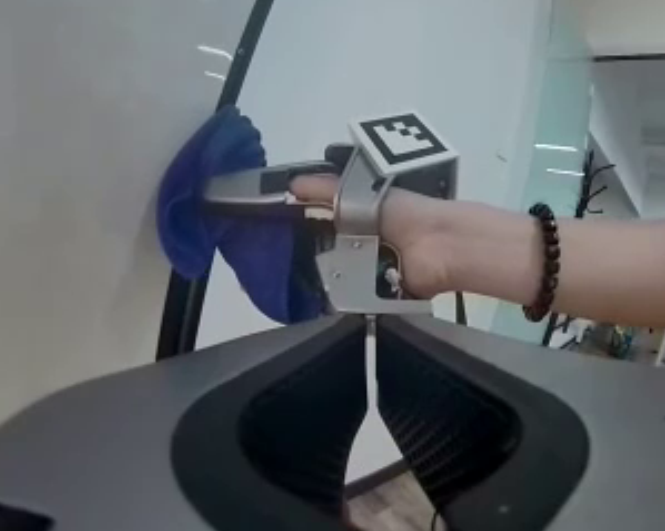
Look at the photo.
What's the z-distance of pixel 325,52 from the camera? 25.3in
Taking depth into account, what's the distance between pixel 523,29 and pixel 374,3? 34.3in
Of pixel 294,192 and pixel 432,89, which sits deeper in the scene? Pixel 432,89
